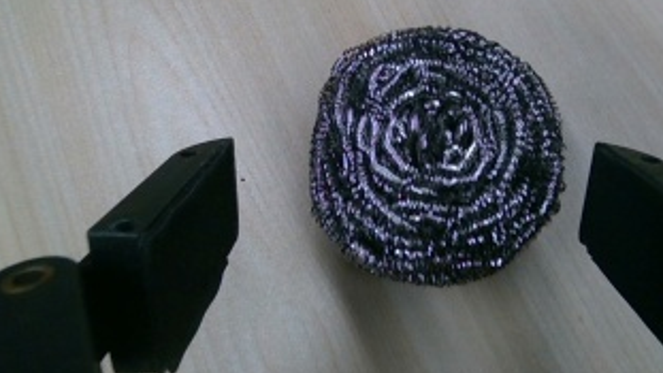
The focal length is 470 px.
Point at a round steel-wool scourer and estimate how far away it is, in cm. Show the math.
Position in the image: (438, 137)
Edges: (437, 28), (437, 284)
Size in pixels = 284 - 28 = 256 px
Real size ≈ 5.6 cm
Depth = focal length * real size / size in pixels = 470 * 5.6 / 256 = 10.3 cm
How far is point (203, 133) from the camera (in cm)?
14.0
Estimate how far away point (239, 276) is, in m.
0.133
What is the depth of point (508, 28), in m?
0.138
